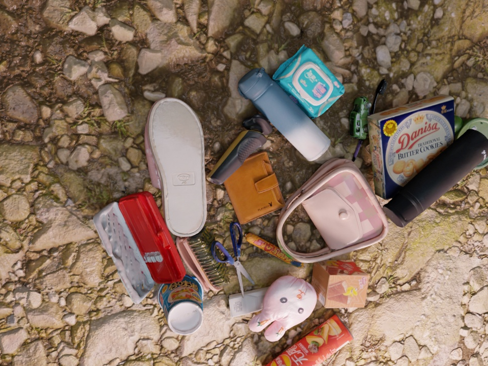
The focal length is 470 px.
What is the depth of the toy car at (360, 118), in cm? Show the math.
Edge pixels: (362, 96), (357, 139)
Actual span across the view ≈ 9.1 cm
Span in pixels = √((362 − 357)² + (139 − 96)²) = 43 px
Depth = focal length × actual span / span in pixels = 470 × 9.1 / 43 = 99.5 cm
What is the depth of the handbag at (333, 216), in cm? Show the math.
Edge pixels: (277, 242), (374, 194)
Actual span across the view ≈ 23.6 cm
Span in pixels = √((374 − 277)² + (242 − 194)²) = 108 px
Depth = focal length × actual span / span in pixels = 470 × 23.6 / 108 = 102.7 cm
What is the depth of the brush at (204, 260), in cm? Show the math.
Edge pixels: (192, 236), (216, 291)
Actual span across the view ≈ 12.5 cm
Span in pixels = √((216 − 192)² + (291 − 236)²) = 60 px
Depth = focal length × actual span / span in pixels = 470 × 12.5 / 60 = 97.9 cm
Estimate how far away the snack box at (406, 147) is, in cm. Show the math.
Edge pixels: (391, 108), (391, 198)
Actual span across the view ≈ 19.0 cm
Span in pixels = 198 − 108 = 90 px
Depth = focal length × actual span / span in pixels = 470 × 19.0 / 90 = 99.2 cm
